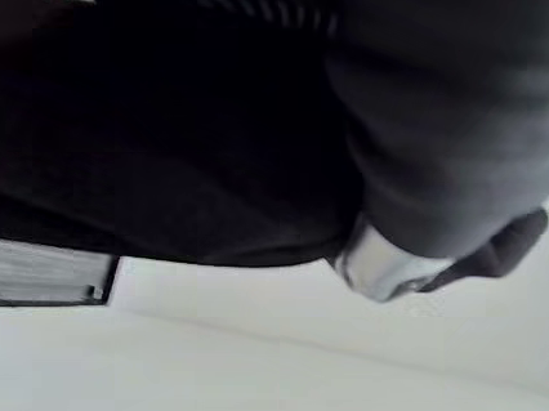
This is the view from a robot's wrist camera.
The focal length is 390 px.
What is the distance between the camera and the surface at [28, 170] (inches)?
approximately 3.8 in
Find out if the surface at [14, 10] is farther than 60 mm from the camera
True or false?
true
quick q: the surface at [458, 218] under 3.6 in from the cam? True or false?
true
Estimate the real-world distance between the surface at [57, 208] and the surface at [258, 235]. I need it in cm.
approximately 4.7 cm
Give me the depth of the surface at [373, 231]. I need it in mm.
approximately 77 mm
